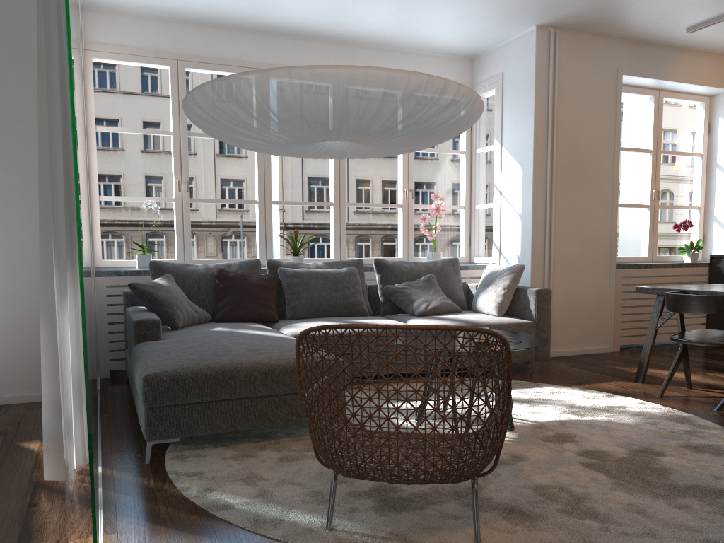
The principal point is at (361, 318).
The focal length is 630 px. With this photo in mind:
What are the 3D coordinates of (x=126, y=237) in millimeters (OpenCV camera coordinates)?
(-21739, -7497, 57645)

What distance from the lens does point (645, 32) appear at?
534 centimetres

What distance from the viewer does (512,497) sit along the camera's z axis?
2.35m

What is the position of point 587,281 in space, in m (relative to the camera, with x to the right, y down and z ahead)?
(2.03, -0.33, 5.63)

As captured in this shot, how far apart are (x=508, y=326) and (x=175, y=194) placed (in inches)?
112

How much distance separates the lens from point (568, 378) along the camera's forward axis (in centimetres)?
460

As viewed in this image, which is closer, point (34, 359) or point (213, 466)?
point (213, 466)

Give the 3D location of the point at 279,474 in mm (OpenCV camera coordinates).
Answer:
(-342, 650, 2599)

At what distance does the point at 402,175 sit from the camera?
19.2ft

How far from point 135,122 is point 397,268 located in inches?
2292

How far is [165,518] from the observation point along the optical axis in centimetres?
220

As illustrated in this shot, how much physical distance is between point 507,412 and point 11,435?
2619 mm

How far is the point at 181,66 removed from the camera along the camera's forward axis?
5.01 metres

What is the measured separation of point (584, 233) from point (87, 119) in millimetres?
4123

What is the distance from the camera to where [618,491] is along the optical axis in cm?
240

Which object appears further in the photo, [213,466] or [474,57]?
[474,57]

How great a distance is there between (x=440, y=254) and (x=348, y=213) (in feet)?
163

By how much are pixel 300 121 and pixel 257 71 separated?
277 millimetres

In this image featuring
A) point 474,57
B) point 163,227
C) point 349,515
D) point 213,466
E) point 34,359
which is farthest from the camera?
point 163,227

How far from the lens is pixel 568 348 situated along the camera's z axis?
5.61 meters

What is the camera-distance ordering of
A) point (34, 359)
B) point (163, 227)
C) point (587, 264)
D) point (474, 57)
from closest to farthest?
point (34, 359) → point (587, 264) → point (474, 57) → point (163, 227)

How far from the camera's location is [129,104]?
56506mm
